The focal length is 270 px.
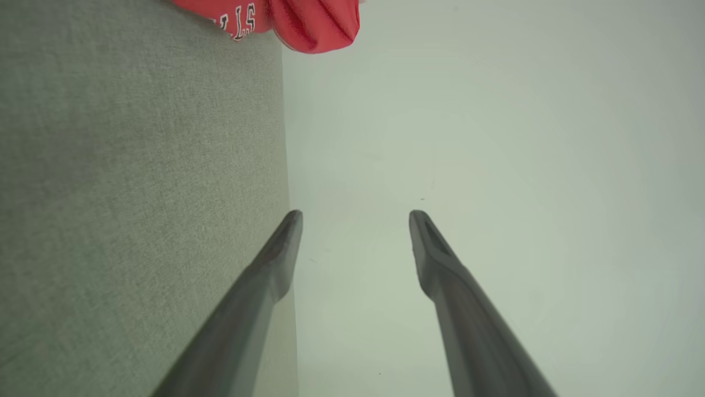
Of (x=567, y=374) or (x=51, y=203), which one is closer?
(x=51, y=203)

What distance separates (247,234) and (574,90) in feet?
1.877

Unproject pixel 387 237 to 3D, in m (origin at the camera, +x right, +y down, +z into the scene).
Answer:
(0.080, 0.103, 0.591)

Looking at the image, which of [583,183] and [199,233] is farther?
[583,183]

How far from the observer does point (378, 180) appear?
0.543 m

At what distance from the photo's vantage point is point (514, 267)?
599 millimetres

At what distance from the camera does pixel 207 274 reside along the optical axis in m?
0.179

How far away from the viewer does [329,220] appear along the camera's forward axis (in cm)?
58.5

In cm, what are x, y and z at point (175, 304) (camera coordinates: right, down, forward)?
(-10.1, 6.6, 15.2)

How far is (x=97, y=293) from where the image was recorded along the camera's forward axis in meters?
0.107

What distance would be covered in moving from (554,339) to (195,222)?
0.881 metres

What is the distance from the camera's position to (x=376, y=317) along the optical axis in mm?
681

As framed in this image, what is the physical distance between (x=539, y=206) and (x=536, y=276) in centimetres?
18.0

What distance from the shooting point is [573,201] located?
1.743 feet

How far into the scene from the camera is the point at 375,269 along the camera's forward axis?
24.61 inches

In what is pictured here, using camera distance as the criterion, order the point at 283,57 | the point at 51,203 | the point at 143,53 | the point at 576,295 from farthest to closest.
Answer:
the point at 576,295
the point at 283,57
the point at 143,53
the point at 51,203

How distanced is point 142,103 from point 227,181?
0.083 m

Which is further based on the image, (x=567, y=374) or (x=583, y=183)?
(x=567, y=374)

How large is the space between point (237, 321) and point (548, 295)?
2.545 ft

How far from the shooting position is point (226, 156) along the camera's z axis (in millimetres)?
194

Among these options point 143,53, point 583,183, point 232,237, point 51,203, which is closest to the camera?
point 51,203

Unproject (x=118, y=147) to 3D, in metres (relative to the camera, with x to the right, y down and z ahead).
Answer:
(-0.100, -0.019, 0.112)

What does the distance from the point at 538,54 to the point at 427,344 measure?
69.8 cm
